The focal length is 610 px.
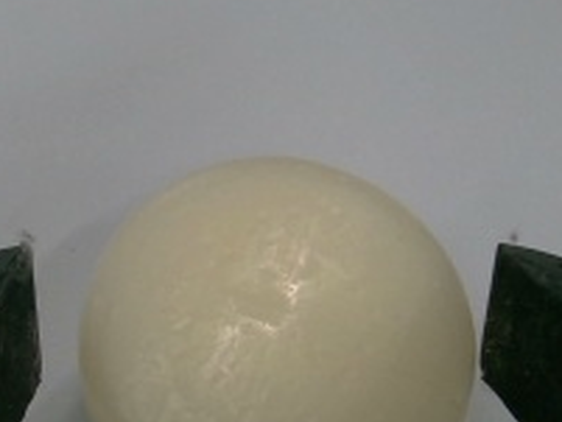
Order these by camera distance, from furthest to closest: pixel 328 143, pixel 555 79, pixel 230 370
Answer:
pixel 555 79 → pixel 328 143 → pixel 230 370

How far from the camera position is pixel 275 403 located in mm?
88

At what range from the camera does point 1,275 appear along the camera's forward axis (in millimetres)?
82

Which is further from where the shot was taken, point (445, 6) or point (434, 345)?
point (445, 6)

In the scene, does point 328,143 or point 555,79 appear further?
point 555,79

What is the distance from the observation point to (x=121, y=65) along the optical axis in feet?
0.54

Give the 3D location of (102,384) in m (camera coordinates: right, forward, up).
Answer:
(-0.028, 0.092, -0.027)

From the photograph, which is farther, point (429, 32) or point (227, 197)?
point (429, 32)

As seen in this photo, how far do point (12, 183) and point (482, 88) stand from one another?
0.412ft

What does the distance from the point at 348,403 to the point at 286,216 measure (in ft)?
0.10

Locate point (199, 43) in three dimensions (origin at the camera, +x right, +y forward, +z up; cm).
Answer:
(-2.3, 17.1, 4.7)

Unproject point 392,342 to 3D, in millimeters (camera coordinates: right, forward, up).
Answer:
(17, 95, -20)

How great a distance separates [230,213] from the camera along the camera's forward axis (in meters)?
0.10

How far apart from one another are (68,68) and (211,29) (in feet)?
0.14

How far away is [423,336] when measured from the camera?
98mm

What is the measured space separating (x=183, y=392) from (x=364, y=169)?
0.278 ft

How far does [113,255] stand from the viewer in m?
0.10

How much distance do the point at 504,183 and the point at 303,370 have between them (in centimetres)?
9.0

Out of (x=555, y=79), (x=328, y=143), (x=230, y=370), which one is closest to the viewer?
(x=230, y=370)

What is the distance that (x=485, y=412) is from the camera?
5.02 inches

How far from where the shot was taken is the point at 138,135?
6.01 inches

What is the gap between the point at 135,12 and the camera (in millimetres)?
175

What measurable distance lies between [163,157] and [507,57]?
101 mm
